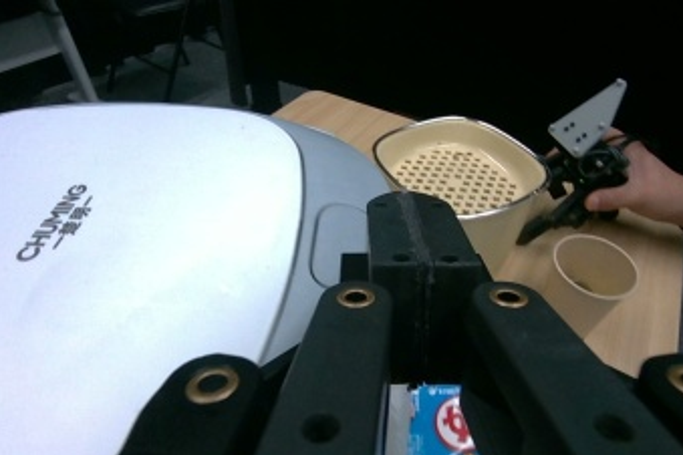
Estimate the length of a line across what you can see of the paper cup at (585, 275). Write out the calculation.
Actual size ≈ 7.2 cm
Edges: (556, 244), (613, 306)
Apparent size = √((613 − 556)² + (306 − 244)²) = 84 px
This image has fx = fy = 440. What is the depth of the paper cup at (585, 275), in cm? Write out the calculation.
Distance from the camera = focal length × actual size ÷ apparent size = 440 × 7.2 ÷ 84 = 37.7 cm
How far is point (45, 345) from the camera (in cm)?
11.7
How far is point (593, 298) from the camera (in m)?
0.365
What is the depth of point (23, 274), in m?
0.132
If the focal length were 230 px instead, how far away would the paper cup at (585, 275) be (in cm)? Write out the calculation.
Distance from the camera = focal length × actual size ÷ apparent size = 230 × 7.2 ÷ 84 = 19.7 cm
